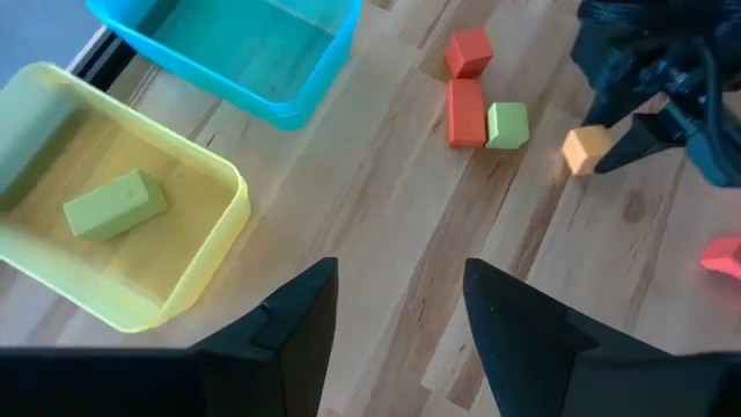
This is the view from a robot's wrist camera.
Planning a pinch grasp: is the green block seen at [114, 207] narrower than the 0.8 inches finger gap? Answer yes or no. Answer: no
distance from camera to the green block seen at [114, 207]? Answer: around 11.1 inches
